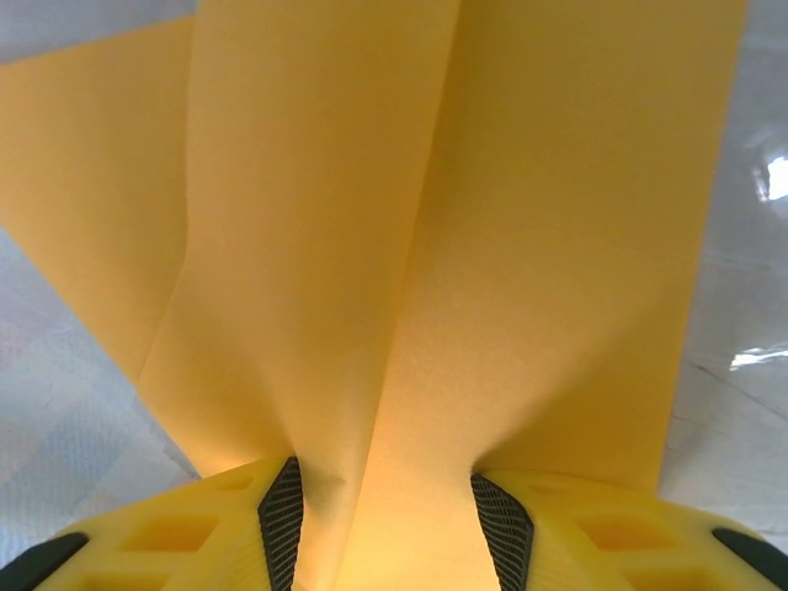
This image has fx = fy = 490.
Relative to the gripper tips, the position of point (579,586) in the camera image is lower.
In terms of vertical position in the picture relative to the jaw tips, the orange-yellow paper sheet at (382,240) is further up.
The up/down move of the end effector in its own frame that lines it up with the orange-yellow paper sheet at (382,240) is 2.1 inches up.
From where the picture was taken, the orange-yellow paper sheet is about 2.2 inches away.
